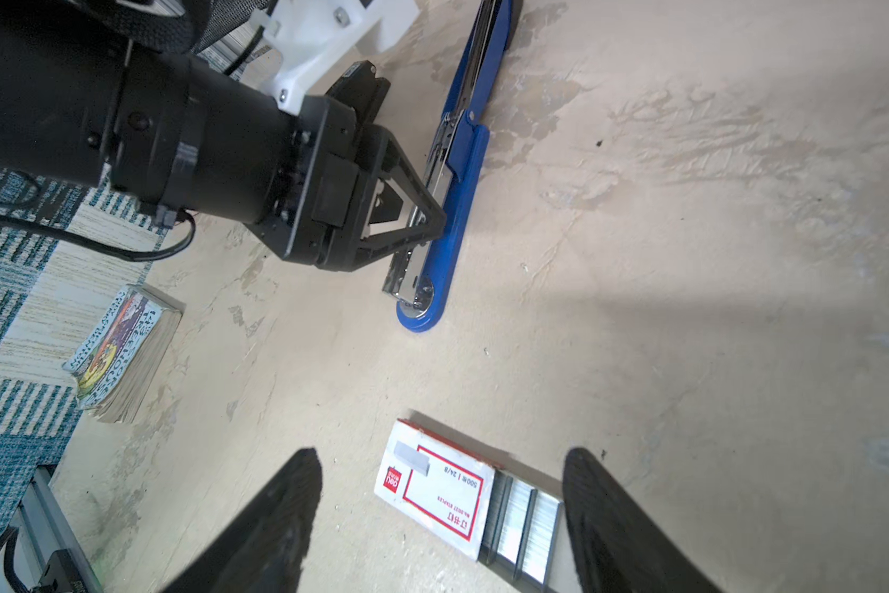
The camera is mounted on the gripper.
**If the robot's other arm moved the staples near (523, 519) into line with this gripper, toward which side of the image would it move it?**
Left

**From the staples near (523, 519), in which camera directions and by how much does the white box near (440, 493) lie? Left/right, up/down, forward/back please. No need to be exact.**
Left by 0.04 m; up by 0.00 m; forward by 0.02 m

